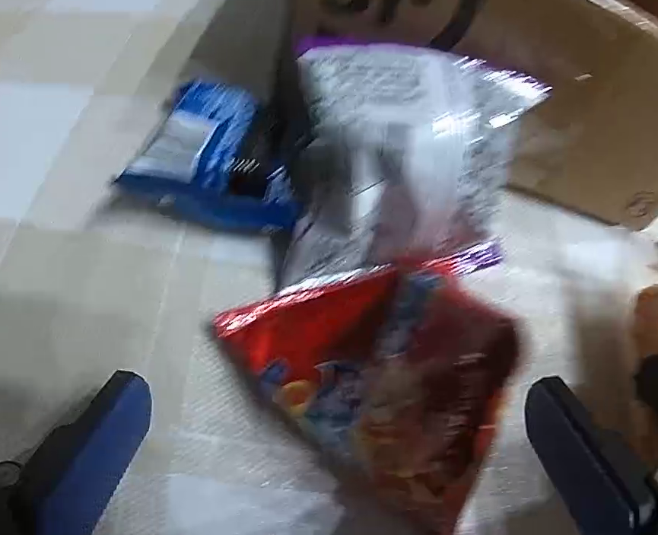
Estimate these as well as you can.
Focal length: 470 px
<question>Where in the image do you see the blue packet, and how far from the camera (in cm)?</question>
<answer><205, 163>, 15.8 cm</answer>
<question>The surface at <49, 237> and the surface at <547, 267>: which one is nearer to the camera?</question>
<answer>the surface at <49, 237></answer>
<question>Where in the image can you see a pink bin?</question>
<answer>can't see any pink bin</answer>
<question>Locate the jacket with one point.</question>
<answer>can't see any jacket</answer>
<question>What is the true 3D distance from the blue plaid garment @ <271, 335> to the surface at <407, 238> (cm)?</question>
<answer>no blue plaid garment visible</answer>
